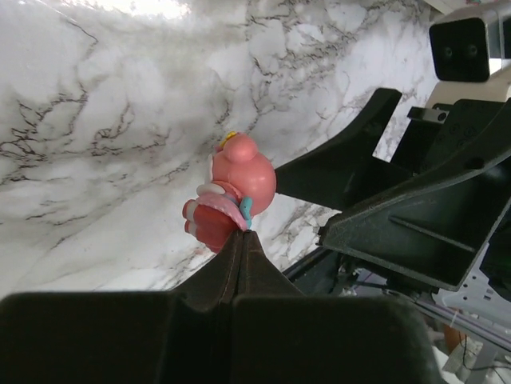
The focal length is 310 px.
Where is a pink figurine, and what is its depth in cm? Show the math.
Position in the image: (236, 192)
Opposite edges: (195, 235), (261, 154)
Span in pixels = sqrt((261 - 195)**2 + (235 - 154)**2) = 104 px
Actual span ~ 5.3 cm
Distance = focal length * actual span / span in pixels = 310 * 5.3 / 104 = 15.8 cm
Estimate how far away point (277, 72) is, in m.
0.265
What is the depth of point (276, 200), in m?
0.332
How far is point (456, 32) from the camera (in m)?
0.197
